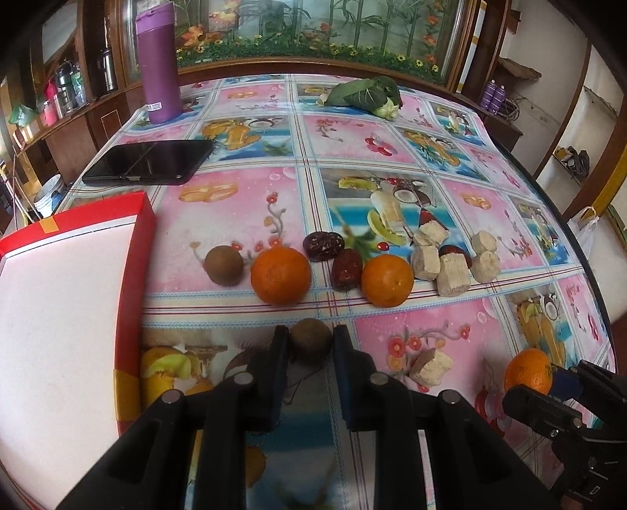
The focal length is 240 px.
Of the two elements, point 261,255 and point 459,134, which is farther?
point 459,134

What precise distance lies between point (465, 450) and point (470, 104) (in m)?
1.531

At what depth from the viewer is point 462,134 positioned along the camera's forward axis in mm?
367

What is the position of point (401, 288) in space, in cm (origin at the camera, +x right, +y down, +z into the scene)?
(5.0, 1.0, 12.6)

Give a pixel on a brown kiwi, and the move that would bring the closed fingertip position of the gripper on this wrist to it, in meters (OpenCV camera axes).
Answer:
(310, 340), offset (0.000, -0.002, -0.020)

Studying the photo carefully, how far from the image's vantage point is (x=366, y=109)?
32.4 centimetres

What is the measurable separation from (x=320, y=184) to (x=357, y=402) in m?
0.176

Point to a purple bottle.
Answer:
[158,63]

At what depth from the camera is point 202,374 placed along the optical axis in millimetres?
110

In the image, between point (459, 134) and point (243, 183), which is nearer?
point (243, 183)

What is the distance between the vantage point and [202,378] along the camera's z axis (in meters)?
0.109

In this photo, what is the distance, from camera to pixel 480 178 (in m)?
0.264

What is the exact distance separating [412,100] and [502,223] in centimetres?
33.8

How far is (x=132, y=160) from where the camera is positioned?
19.3 cm

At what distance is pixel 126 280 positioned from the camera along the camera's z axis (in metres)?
0.103

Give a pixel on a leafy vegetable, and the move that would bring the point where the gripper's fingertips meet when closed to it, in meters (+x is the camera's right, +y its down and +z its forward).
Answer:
(363,93), offset (0.087, -0.320, 0.175)

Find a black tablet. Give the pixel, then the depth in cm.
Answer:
(150, 163), 19.2 cm

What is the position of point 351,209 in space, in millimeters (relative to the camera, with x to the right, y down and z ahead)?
(33, -49, 188)

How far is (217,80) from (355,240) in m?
0.473

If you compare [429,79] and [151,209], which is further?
[429,79]

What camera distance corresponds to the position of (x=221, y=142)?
0.770ft

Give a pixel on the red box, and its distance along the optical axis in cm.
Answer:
[136, 275], 11.7 cm
